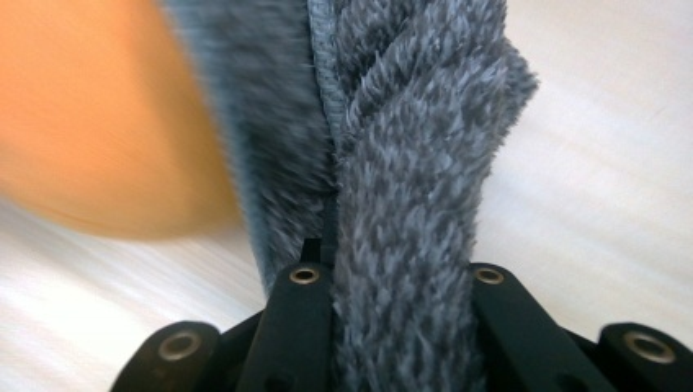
Point <599, 302> or point <303, 280>: which one is nearer the camera? Use a full sentence.
In this photo, of point <599, 302> and point <303, 280>, the one closer to the camera is point <303, 280>.
Verify: point <54, 242> has smaller depth from the camera than the grey fuzzy cloth seen at <409, 164>.
no
Given point <312, 136> and point <196, 304>, return the one farther from the camera. Use a full sentence.
Between point <312, 136> and point <196, 304>, the object deeper in the scene is point <196, 304>.
Report the depth value at point <299, 159>. Use a full sentence.
Point <299, 159> appears at a camera distance of 100 millimetres.
Distance of point <358, 361> from the lens? Use a full sentence.
From the lens, point <358, 361> is about 63 millimetres away.
How far apart, point to point, are point <299, 159> and the grey fuzzy cloth seen at <409, 164>? Use a full sentence.
The 3D distance between point <299, 159> and the grey fuzzy cloth seen at <409, 164> comes to 38 millimetres.
dist point <54, 242> to point <358, 361>? Use a full sentence.
Going straight from point <54, 242> to point <358, 361> covers 158 millimetres.
